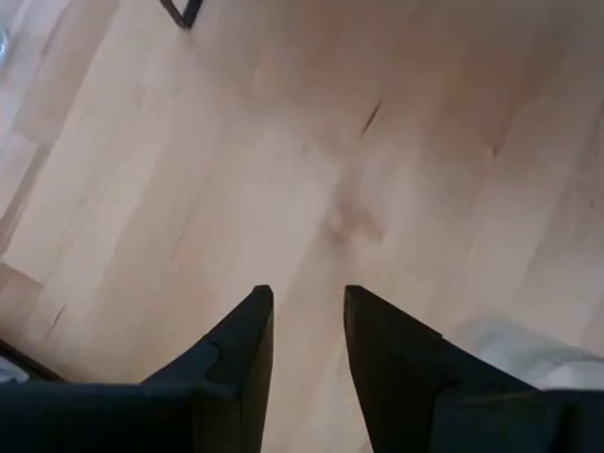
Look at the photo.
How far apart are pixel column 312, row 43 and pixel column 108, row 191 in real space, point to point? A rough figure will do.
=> 8 inches
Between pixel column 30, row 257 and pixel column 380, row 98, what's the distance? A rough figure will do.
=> 12 inches
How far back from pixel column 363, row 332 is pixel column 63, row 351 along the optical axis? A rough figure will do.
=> 9 inches
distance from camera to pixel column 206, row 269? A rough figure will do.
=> 12 inches
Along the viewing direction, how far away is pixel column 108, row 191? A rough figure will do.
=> 13 inches
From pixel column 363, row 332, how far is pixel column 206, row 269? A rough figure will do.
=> 9 inches
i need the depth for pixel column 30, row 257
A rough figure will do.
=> 13 inches
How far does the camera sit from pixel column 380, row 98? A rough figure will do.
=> 12 inches
